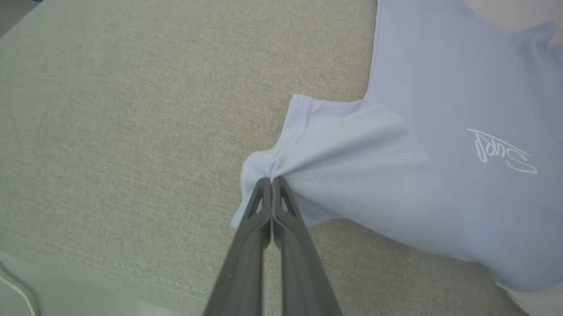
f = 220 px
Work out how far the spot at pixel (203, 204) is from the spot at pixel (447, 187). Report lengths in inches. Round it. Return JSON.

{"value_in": 8}

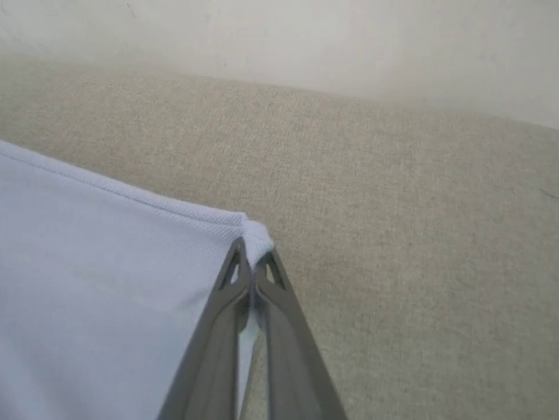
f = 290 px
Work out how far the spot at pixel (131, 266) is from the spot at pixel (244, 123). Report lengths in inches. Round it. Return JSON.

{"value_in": 6}

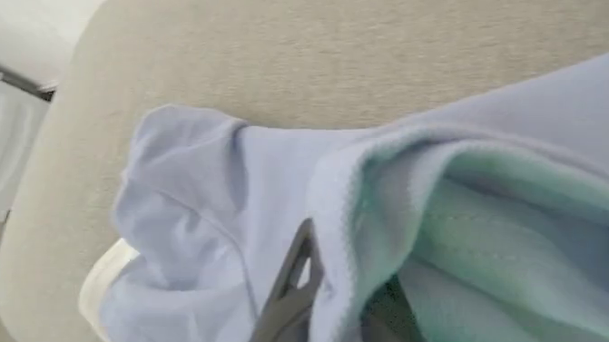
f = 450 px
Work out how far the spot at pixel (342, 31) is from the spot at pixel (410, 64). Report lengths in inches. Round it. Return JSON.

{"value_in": 3}

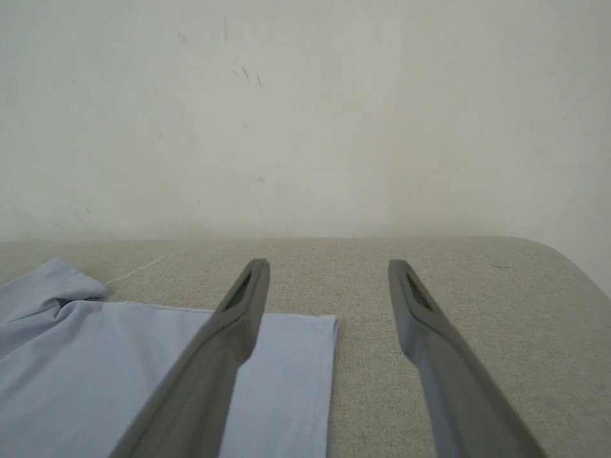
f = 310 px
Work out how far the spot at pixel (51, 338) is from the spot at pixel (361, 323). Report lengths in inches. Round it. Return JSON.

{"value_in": 12}

